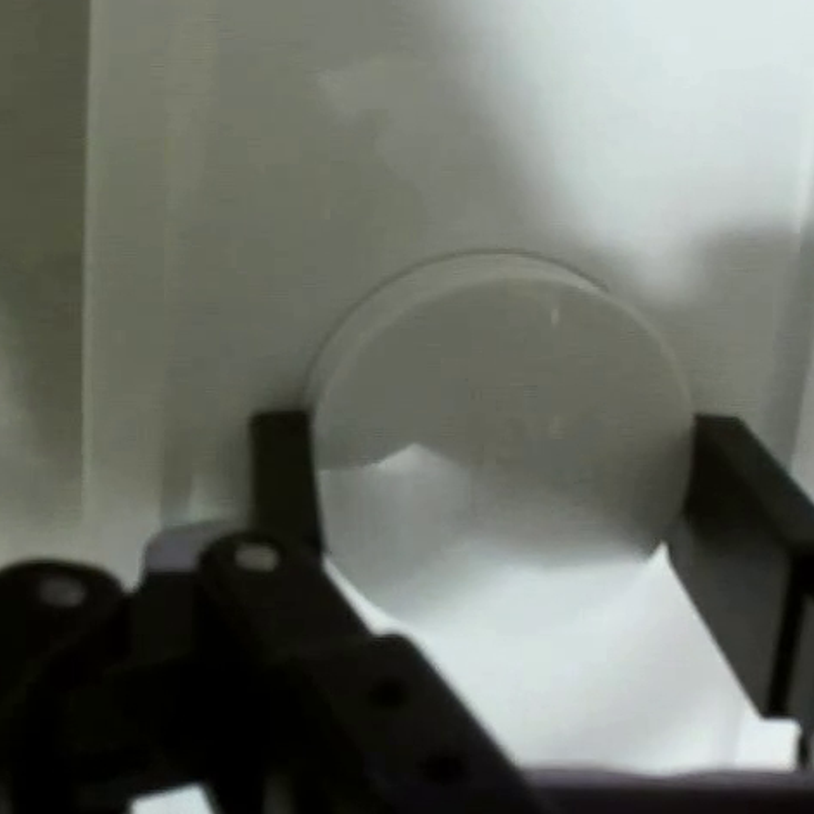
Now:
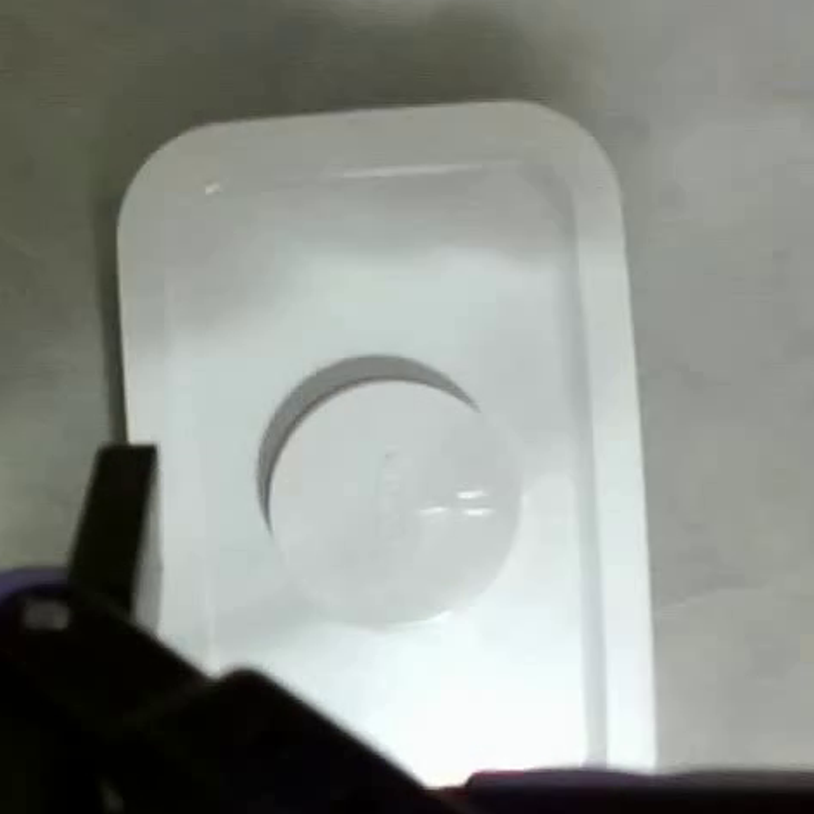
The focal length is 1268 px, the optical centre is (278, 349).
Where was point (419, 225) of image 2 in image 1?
hidden
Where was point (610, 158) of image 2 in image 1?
hidden
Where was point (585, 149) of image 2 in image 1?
hidden
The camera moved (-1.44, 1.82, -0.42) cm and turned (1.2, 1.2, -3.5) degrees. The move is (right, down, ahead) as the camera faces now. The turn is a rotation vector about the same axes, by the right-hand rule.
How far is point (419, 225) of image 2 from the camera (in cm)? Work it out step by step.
In image 1: hidden, so can't triangulate
Depth ≈ 29.6 cm
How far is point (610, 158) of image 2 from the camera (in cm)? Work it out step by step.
In image 1: hidden, so can't triangulate
Depth ≈ 29.7 cm
